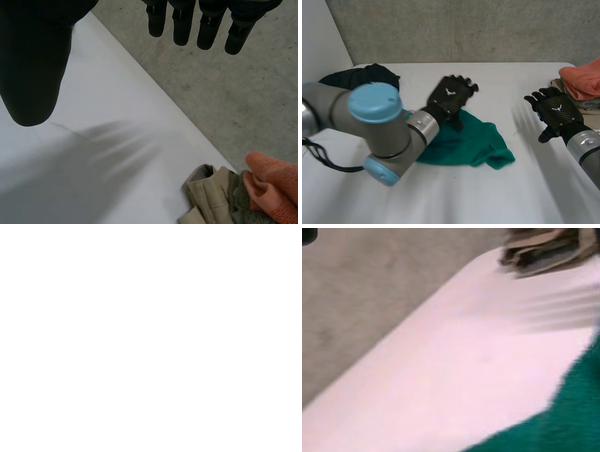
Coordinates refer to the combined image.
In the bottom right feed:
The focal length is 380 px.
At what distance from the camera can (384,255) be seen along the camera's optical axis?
0.758m

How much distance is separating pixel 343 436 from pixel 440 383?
0.129 m

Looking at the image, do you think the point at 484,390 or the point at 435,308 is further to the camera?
the point at 435,308

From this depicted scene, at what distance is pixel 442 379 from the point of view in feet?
1.405

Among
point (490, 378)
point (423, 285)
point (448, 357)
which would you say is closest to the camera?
point (490, 378)

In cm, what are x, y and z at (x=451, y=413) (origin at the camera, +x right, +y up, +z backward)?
(0.1, -6.7, -35.4)

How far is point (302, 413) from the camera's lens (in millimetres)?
606

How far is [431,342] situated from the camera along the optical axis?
554mm

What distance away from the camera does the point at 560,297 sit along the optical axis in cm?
44.8

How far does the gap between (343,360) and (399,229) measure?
304 millimetres

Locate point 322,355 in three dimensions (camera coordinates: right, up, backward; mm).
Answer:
(-223, -27, -655)

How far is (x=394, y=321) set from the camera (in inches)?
29.86

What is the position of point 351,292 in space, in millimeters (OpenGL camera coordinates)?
(-187, 88, -701)

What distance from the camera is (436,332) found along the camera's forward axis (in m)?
0.584

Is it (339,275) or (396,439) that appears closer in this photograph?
(396,439)

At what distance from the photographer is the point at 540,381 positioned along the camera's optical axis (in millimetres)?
324

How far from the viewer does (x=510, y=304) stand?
511mm

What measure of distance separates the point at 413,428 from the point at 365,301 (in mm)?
405

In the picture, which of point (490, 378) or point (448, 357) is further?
point (448, 357)

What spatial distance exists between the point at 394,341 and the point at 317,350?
0.432ft

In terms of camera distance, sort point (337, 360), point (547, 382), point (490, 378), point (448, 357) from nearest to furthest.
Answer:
point (547, 382)
point (490, 378)
point (448, 357)
point (337, 360)

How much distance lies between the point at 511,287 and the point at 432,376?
20.6 centimetres

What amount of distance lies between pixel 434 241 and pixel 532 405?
2.042 feet
